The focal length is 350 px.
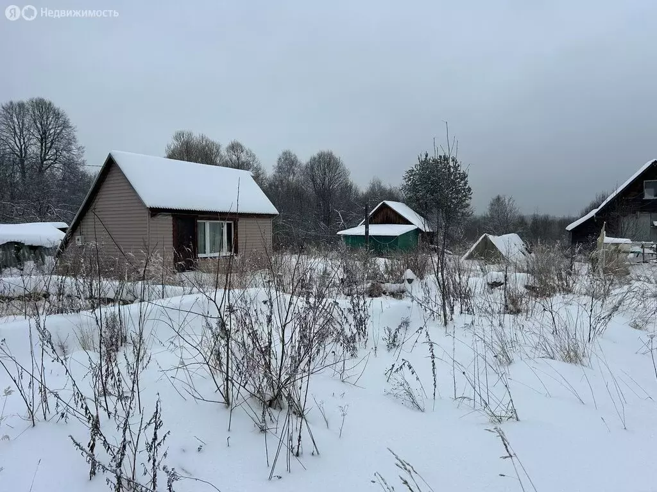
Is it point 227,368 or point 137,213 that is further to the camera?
point 137,213

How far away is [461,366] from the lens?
9.82ft

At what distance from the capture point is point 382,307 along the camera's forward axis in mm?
4301

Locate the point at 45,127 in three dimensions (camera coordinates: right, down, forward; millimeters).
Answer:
(-22486, -9418, 27797)

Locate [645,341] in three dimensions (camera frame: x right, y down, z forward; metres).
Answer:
(3.39, 1.02, 3.74)

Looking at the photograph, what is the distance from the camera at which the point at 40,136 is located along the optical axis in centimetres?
2772

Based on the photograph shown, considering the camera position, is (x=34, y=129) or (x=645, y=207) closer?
(x=645, y=207)

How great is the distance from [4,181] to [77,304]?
26.5 metres

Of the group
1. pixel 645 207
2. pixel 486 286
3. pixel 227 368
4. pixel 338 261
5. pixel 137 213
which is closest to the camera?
pixel 227 368

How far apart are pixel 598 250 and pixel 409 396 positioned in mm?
7086

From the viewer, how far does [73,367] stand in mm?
2730

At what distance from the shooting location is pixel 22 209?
2083cm

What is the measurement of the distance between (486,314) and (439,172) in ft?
6.33

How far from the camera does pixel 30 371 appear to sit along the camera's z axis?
266 centimetres

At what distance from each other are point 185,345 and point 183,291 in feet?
5.64

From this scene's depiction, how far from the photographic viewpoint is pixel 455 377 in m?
2.88

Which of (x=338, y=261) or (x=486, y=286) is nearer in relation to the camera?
(x=486, y=286)

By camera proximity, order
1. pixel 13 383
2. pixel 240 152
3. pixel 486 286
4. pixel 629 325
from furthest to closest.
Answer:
1. pixel 240 152
2. pixel 486 286
3. pixel 629 325
4. pixel 13 383

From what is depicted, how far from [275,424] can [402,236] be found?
22.9m

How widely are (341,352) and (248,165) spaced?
3884 cm

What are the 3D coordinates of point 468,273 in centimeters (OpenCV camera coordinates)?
(244, 49, 608)

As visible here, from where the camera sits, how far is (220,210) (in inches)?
538

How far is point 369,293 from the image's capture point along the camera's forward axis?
19.1ft
